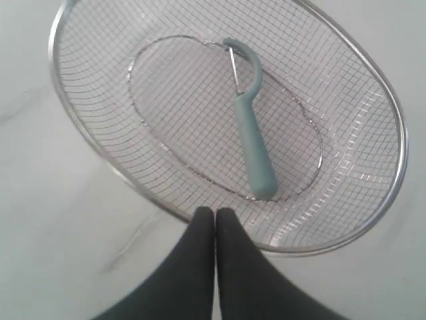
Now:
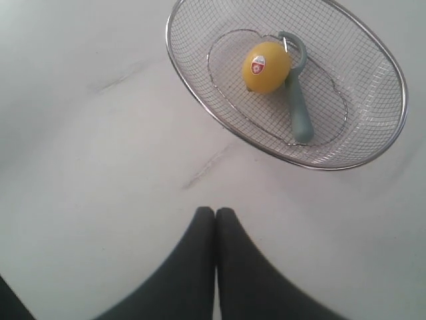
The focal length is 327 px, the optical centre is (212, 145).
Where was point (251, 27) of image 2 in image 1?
[188, 32]
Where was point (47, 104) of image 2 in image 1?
out of view
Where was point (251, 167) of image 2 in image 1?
hidden
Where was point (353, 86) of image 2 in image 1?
[328, 112]
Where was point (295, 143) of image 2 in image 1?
[254, 198]
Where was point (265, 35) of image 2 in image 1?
[208, 43]
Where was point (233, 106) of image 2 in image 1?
[168, 148]
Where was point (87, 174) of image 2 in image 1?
out of view
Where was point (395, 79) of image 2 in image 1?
[387, 108]
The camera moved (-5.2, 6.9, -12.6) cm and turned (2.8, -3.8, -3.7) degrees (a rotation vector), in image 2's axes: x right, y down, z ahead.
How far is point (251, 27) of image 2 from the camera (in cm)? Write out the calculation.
Match in image 1: (188, 32)
Lens distortion: small
With the camera's turn undone = (188, 32) rotated by (-2.8, 3.8, 3.7) degrees = (217, 49)
Parallax in x = 217 - 251 = -34 px
Pixels from centre = 217 - 212 = 5 px
Depth = (focal length · move right - pixels from centre · move ahead) / parallax = (327 · (-5.2) - 5 · (-12.6)) / (-34) = (-1700.4 - (-63)) / (-34) = -1637.4 / (-34) = 48.2 cm
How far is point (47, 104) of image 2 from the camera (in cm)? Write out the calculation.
Match in image 1: out of view, so can't triangulate
Estimated depth ≈ 45.2 cm
